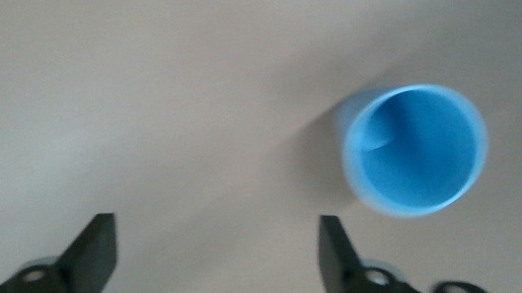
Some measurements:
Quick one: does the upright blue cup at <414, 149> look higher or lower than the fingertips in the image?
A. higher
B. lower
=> A.
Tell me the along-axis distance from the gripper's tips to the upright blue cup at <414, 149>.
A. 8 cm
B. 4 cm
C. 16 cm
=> C.
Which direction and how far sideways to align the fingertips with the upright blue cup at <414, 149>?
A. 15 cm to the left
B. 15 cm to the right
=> B.
